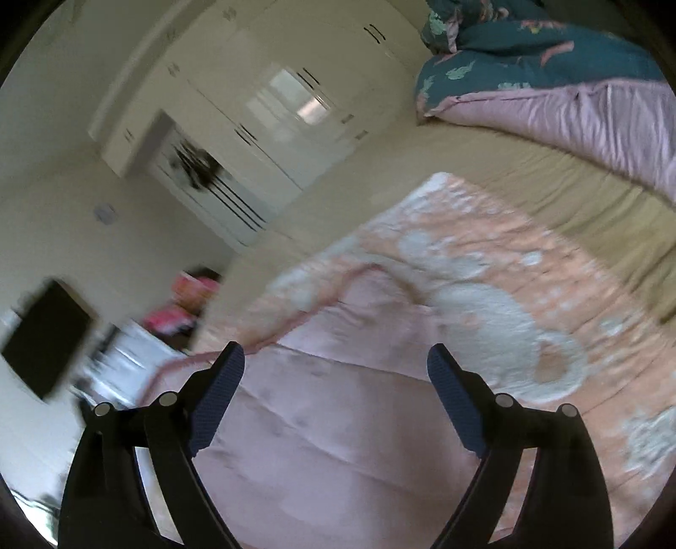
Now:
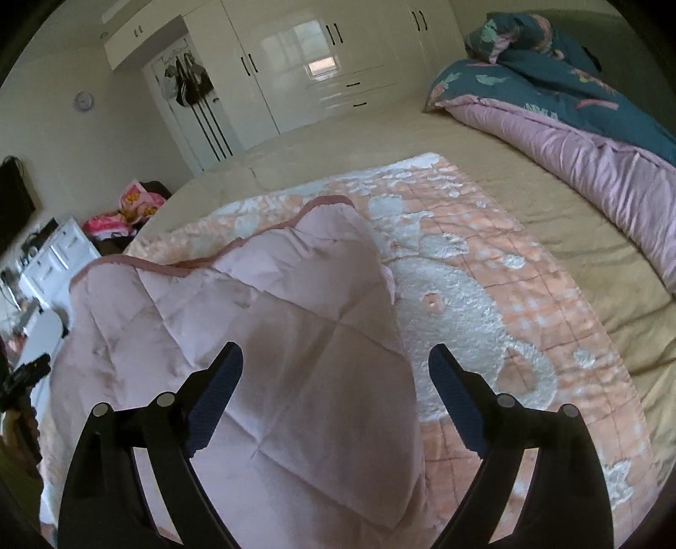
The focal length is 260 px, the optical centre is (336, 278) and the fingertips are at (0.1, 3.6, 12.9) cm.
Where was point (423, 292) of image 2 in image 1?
[462, 314]
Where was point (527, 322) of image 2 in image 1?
[553, 311]
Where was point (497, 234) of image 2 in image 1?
[513, 236]
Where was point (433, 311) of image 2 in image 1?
[472, 329]
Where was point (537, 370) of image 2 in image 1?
[568, 353]
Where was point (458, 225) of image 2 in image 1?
[478, 240]
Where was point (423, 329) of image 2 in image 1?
[467, 347]
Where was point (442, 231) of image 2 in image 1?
[465, 252]
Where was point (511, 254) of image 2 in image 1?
[528, 252]
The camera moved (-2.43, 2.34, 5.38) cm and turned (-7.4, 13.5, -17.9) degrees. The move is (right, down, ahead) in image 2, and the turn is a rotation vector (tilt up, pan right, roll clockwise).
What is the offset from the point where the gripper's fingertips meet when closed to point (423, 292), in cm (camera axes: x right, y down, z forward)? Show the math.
Match in image 1: (462, 314)
Lens distortion: too large to triangulate
Estimated depth ≈ 25.3 cm
Right of the camera ≈ 8.8 cm
Down from the camera ≈ 1.5 cm
From the fingertips = (right, down, depth) - fingertips = (8.8, 1.5, 25.3) - (0.1, 3.6, 12.9) = (8.7, -2.1, 12.4) cm
Between the fingers? no
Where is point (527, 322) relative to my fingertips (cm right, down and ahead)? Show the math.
Match in image 1: (553, 311)
Lens distortion: too large to triangulate
Estimated depth ≈ 18.6 cm
Right of the camera ≈ 17.3 cm
Down from the camera ≈ 4.0 cm
From the fingertips = (right, down, depth) - fingertips = (17.3, 4.0, 18.6) - (0.1, 3.6, 12.9) = (17.2, 0.4, 5.7) cm
Between the fingers? no
